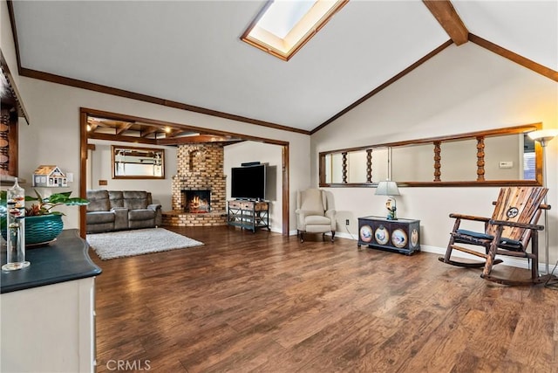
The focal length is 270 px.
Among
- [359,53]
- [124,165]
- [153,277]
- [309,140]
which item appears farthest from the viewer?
[124,165]

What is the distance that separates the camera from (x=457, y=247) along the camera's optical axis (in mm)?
3188

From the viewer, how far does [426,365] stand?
1.53m

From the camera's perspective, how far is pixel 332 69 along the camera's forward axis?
3.93m

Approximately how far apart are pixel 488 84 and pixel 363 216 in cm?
268

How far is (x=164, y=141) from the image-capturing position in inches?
287

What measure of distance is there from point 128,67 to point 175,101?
0.85 metres

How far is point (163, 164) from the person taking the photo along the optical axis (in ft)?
25.7

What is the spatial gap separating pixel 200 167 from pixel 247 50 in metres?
4.81

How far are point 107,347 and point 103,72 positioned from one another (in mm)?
2908

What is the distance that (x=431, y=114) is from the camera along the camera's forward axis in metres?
4.15

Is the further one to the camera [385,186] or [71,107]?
[385,186]

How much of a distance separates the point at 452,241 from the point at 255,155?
4.62m

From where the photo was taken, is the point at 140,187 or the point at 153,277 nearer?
the point at 153,277

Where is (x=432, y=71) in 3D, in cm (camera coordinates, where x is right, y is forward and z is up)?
(236, 414, 177)

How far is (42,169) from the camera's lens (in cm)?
286

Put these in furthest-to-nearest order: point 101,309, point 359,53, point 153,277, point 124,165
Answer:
1. point 124,165
2. point 359,53
3. point 153,277
4. point 101,309

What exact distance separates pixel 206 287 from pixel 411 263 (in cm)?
262

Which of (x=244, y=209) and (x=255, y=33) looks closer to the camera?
(x=255, y=33)

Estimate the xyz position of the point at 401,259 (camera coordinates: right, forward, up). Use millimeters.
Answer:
(1700, 3729, -1016)

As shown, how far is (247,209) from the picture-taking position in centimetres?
627

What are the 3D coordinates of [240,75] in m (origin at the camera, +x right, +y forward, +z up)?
(-0.53, 3.69, 1.52)

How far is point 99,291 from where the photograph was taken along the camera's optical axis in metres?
2.56
